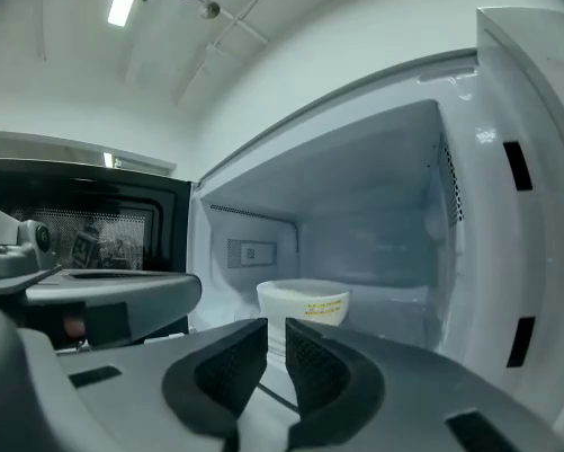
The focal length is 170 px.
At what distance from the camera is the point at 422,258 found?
0.238m

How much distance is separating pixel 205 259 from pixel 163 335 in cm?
12.7

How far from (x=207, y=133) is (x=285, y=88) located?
123.6 centimetres

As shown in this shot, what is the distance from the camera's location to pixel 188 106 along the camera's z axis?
2.067m

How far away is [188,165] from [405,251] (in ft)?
8.446

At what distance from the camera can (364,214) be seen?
32.1cm

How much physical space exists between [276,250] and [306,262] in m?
0.079

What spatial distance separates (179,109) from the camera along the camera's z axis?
6.729 ft

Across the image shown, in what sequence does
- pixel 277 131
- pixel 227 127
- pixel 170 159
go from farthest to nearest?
pixel 170 159
pixel 227 127
pixel 277 131

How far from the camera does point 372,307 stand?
0.285m

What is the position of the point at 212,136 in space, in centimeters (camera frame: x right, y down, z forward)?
(-76.4, -99.9, 170.5)

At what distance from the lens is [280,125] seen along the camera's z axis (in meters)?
0.133

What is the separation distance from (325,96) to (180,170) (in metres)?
2.484

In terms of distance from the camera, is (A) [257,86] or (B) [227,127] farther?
(B) [227,127]

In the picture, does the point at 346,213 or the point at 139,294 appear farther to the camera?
the point at 346,213

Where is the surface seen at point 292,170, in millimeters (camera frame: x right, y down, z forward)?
(10, -54, 162)

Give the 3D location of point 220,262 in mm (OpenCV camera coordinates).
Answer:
(-105, 60, 272)

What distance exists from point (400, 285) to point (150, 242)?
1.347 ft

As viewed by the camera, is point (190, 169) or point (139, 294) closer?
point (139, 294)

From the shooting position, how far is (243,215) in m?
0.298

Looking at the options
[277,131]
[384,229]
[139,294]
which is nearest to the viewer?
[139,294]

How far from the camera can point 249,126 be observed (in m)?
1.217

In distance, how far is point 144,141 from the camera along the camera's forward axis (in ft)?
5.555
